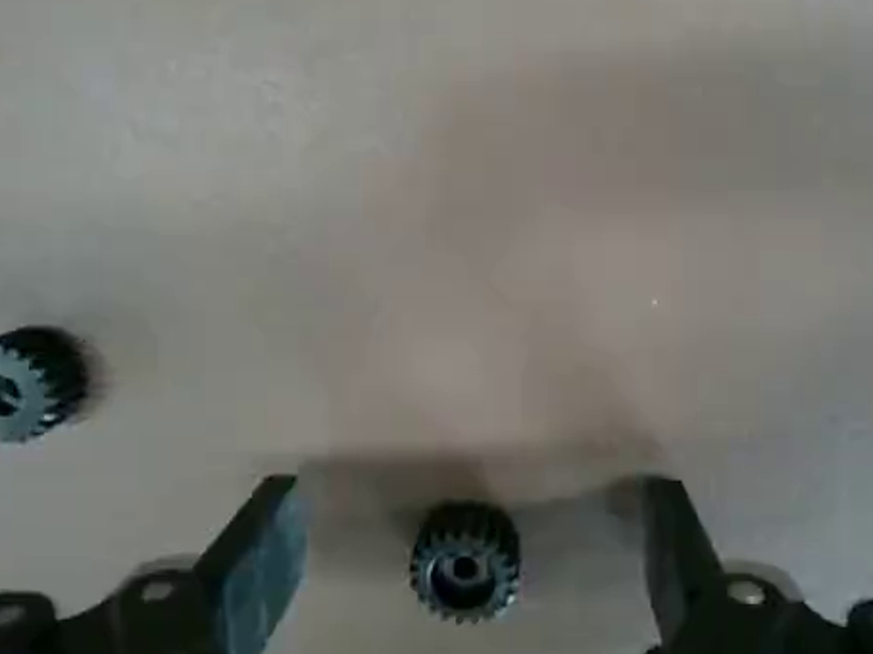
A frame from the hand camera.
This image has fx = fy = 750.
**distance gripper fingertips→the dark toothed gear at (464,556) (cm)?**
Estimated at 1.2 cm.

